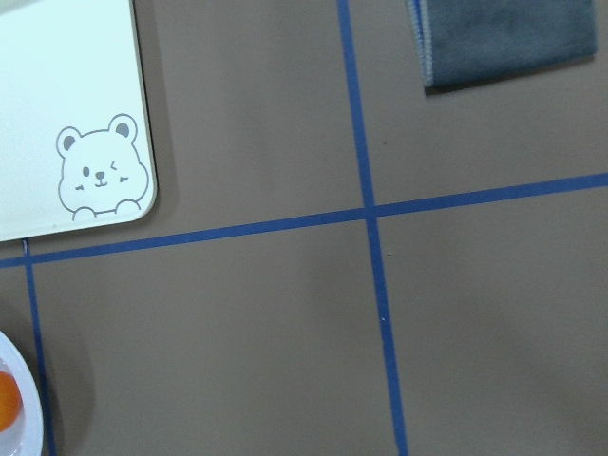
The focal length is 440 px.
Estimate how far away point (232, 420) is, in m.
0.43
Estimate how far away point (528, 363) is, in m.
0.35
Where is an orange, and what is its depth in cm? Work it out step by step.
Pixel: (9, 389)
Opposite edges: (10, 375), (10, 425)
Apparent size = 425 − 375 = 50 px
Physical size ≈ 5.2 cm
Distance = focal length × physical size ÷ apparent size = 440 × 5.2 ÷ 50 = 45.8 cm
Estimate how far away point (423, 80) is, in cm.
36.3
